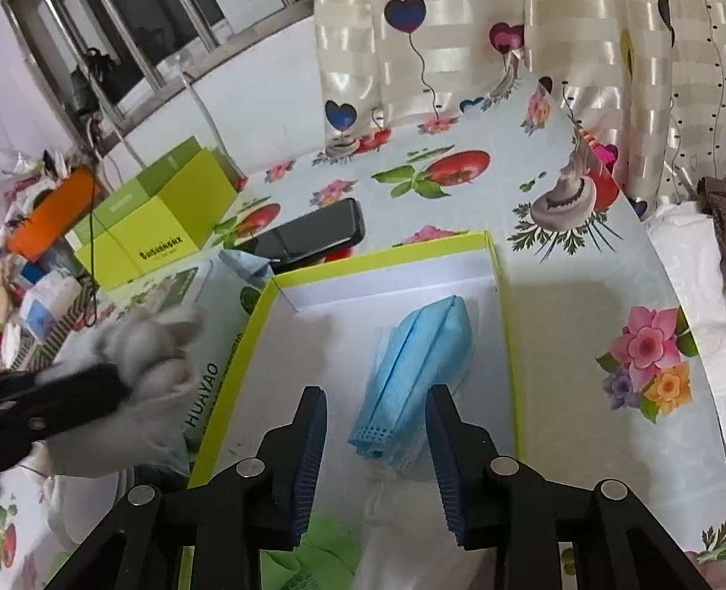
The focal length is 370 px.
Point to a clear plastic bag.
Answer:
(422, 583)

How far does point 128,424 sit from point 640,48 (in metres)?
0.50

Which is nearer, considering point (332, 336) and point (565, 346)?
point (565, 346)

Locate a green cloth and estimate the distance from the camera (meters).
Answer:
(308, 571), 0.126 meters

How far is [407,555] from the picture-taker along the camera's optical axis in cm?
11.0

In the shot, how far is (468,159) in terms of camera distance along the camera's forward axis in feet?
1.11

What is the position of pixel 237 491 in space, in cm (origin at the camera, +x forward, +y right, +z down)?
(6.9, -2.7, 4.2)

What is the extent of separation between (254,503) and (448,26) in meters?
0.43

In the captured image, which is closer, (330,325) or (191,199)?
(330,325)

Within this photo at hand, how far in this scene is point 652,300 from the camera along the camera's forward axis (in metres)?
0.14

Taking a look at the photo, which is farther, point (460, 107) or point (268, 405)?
point (460, 107)

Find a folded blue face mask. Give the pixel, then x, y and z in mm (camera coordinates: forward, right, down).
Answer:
(416, 361), at (155, 23, 29)

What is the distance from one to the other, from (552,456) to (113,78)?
0.83 metres

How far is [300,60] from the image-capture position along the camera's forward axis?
0.42 m

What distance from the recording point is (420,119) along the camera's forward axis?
44.4 centimetres

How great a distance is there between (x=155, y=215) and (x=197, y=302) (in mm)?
276

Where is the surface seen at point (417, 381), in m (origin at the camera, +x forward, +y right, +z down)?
(0.149, 0.022, 0.036)

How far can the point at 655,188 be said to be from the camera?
1.169 ft

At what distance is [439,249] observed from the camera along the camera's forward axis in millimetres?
215

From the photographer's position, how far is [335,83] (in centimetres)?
41.3
